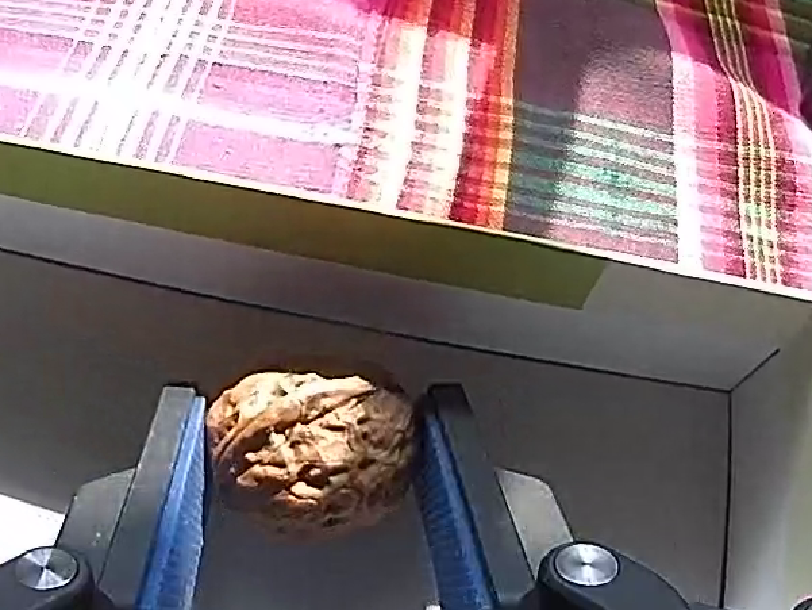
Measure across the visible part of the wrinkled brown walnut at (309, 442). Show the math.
True span: about 2.2 cm
Opposite edges: (306, 532), (312, 371)
Apparent span = sqrt((312 - 306)^2 + (532 - 371)^2) = 161 px
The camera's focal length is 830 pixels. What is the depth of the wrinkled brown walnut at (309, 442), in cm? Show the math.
Depth = focal length * true span / apparent span = 830 * 2.2 / 161 = 11.3 cm
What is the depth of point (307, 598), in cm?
11.5
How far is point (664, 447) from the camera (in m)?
0.13
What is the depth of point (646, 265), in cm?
10.6
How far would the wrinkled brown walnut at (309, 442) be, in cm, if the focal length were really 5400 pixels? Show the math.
Depth = focal length * true span / apparent span = 5400 * 2.2 / 161 = 73.8 cm
